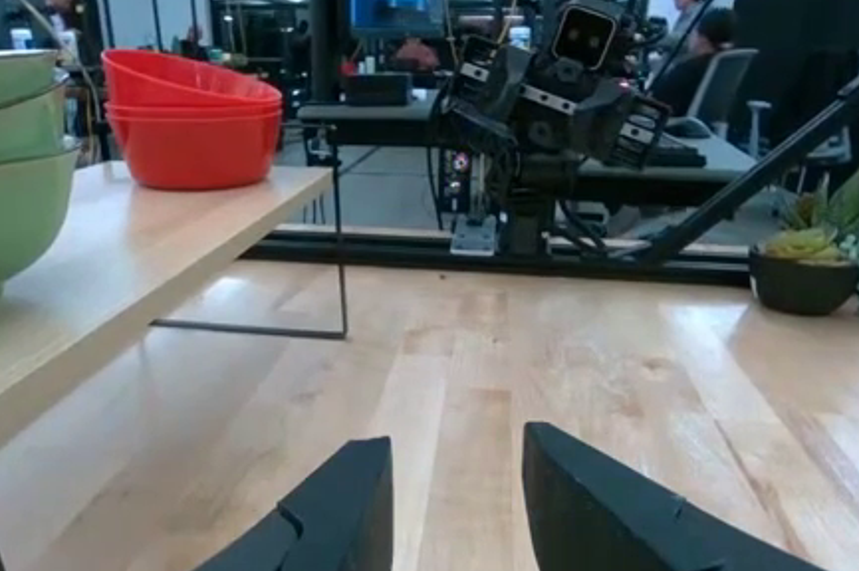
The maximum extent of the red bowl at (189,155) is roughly 3.9 inches.
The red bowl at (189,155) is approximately 1.7 inches in width.
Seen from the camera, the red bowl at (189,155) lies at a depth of 15.9 inches.
